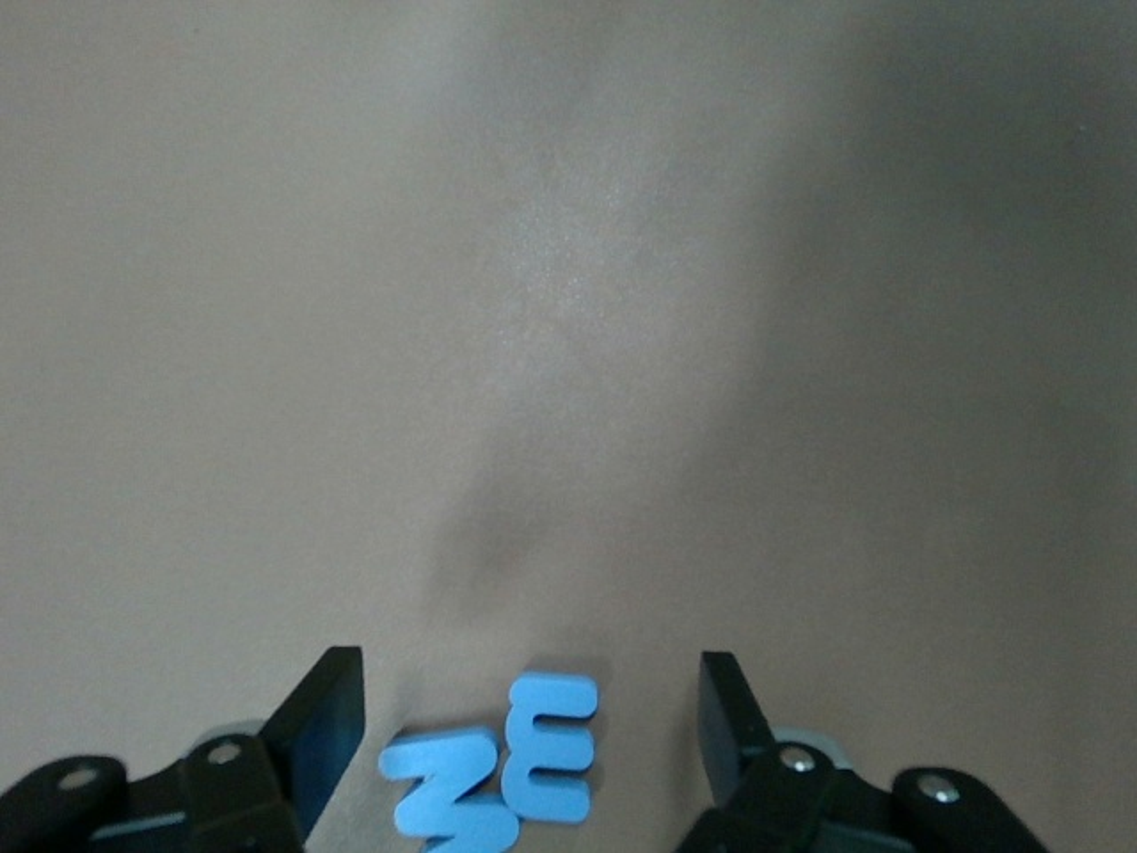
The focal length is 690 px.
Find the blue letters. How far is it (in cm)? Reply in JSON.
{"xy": [505, 784], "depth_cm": 18.2}
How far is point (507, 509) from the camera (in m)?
0.196
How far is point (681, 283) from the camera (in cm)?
20.2
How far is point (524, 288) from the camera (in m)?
0.203
